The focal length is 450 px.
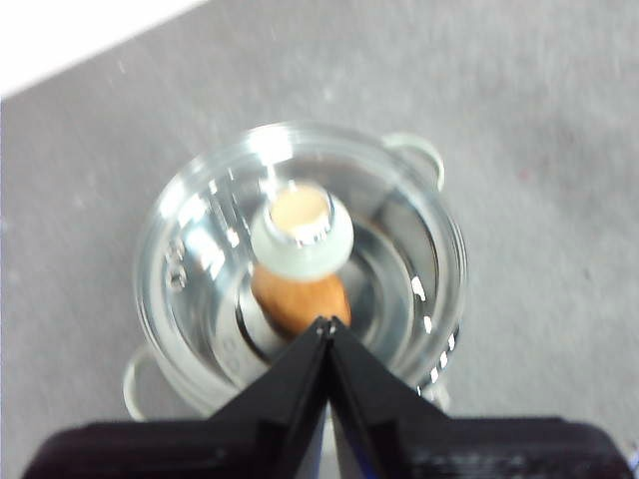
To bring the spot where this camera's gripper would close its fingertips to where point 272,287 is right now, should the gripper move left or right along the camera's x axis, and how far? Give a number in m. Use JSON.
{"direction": "left", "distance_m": 0.041}

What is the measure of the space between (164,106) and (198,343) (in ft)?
1.299

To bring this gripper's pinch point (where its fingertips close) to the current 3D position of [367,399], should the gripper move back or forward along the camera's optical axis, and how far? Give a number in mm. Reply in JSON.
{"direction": "back", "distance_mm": 48}

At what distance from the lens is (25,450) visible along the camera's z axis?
1.327ft

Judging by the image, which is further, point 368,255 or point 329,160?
point 368,255

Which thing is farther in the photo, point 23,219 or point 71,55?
point 71,55

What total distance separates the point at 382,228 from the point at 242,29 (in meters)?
0.432

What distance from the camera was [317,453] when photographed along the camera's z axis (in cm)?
11.4

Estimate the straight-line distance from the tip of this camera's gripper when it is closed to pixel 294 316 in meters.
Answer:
0.228

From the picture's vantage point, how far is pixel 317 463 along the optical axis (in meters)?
0.120

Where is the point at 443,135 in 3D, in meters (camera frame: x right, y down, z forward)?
(0.148, -0.133, 0.574)

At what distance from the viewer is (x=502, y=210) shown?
0.519 metres

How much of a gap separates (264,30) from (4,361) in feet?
1.766

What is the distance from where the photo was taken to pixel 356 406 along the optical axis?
0.083 m

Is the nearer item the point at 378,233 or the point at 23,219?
the point at 378,233

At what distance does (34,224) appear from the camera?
52.5cm

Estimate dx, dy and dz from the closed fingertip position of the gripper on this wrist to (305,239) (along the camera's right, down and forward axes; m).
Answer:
(-0.014, -0.027, 0.150)

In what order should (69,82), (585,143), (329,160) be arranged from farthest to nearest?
(69,82), (585,143), (329,160)

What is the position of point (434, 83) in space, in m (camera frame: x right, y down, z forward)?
(0.146, -0.213, 0.618)

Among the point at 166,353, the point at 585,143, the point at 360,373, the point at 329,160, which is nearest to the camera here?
the point at 360,373

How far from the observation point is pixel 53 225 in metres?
0.523

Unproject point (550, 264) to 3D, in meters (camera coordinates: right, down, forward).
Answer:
(0.238, 0.026, 0.485)

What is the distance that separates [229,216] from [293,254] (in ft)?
0.378

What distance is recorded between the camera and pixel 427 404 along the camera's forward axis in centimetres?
8.3

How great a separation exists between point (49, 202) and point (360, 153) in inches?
15.32

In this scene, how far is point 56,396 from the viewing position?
42.7 centimetres
